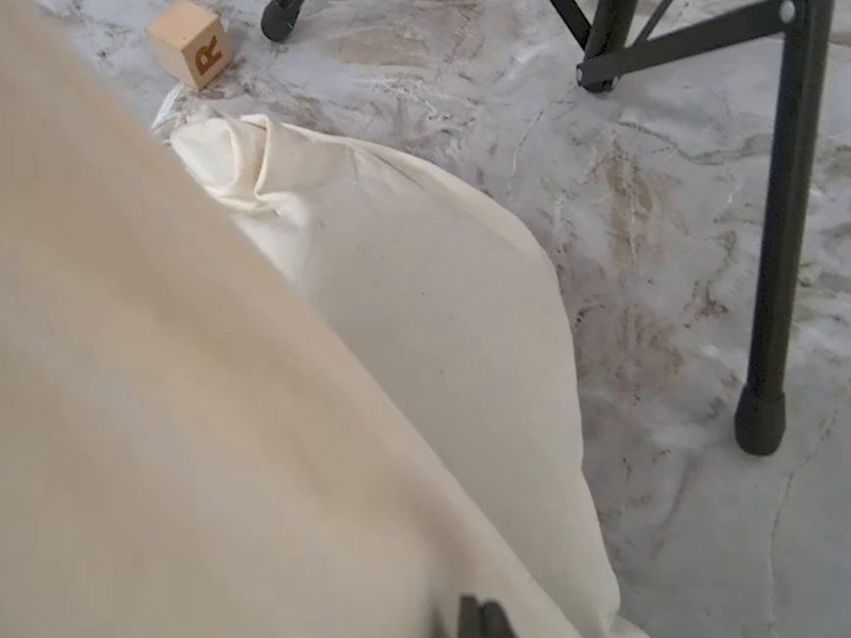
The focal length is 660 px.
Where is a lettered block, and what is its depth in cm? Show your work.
Location: (189, 42)
Opposite edges: (165, 69), (219, 15)
Apparent size = sqrt((219 - 165)^2 + (69 - 15)^2) = 76 px
Real size ≈ 4.2 cm
Depth = focal length * real size / apparent size = 660 * 4.2 / 76 = 36.5 cm
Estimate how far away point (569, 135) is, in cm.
35.1
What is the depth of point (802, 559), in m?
0.251
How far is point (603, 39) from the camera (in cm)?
33.3
